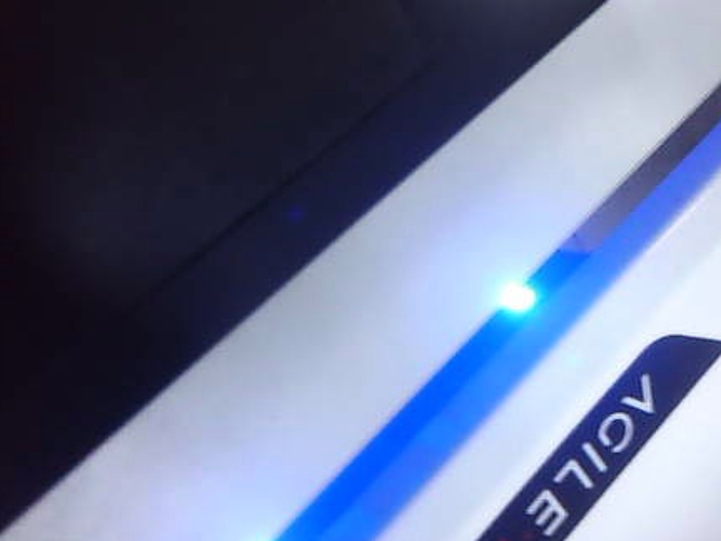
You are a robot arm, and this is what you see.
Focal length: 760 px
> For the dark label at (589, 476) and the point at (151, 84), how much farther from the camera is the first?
14.3 centimeters.
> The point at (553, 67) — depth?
21.8 centimeters.
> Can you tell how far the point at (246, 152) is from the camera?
10.9 centimeters.
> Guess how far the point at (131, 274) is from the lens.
10.5 centimeters.
